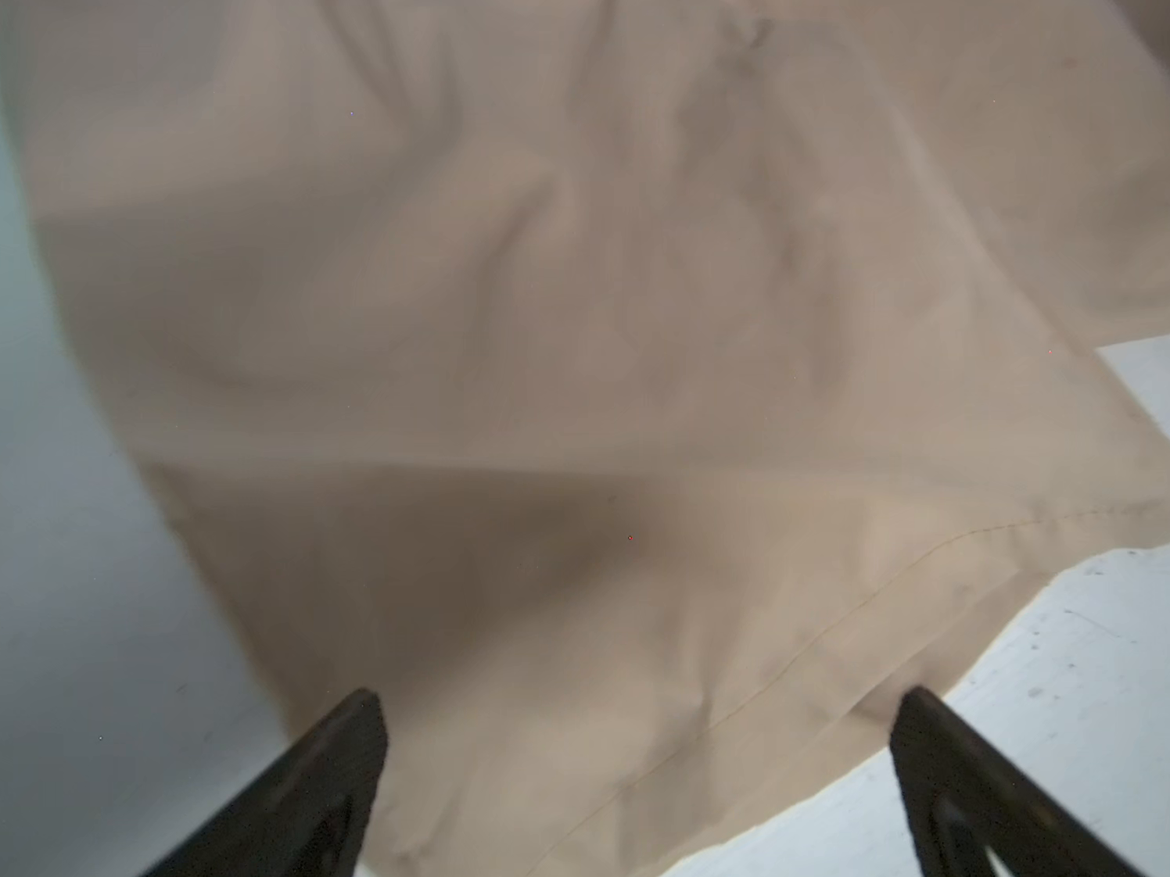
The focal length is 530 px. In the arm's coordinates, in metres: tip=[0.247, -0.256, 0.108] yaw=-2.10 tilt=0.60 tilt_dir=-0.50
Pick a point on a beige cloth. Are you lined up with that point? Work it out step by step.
Beige cloth: at (594, 293)
Going straight down, the gripper lands at: (636, 602)
Gap right in the image ≈ -0.016 m
Gap up in the image ≈ 0.108 m
Image right, in the arm's axes = (cos(yaw), sin(yaw)) = (cos(-2.10), sin(-2.10)) = (-0.505, -0.863)
Image up, in the arm's axes = (-sin(yaw), cos(yaw)) = (0.863, -0.505)
Move = gap right · image right + gap up · image up = -0.016 · (-0.505, -0.863) + 0.108 · (0.863, -0.505) = (0.101, -0.041) m
Target = tip + move = (0.247, -0.256) + (0.101, -0.041) = (0.348, -0.297) m
Length of the move = √(0.101² + (-0.041)²) = 0.109 m
Lined up (within 0.02 m)? 0.109 ≥ 0.02, so no
